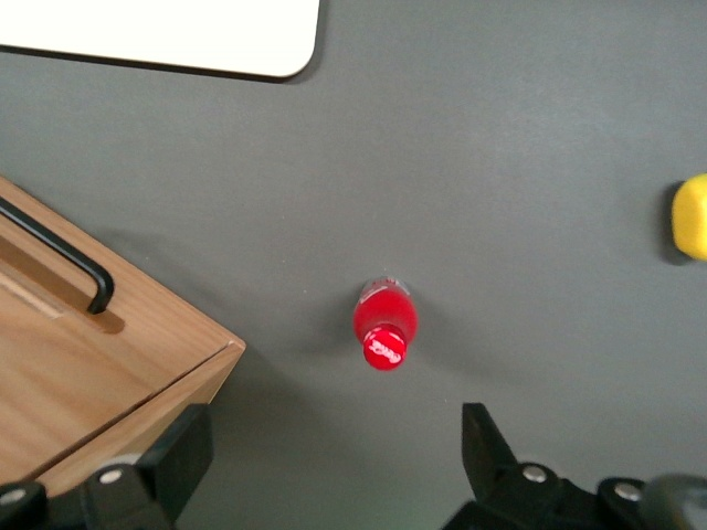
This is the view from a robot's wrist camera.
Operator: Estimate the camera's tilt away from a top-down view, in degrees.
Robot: about 6 deg
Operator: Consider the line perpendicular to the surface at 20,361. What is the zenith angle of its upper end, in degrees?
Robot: about 90 deg
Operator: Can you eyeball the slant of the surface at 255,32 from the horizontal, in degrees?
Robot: about 2 deg
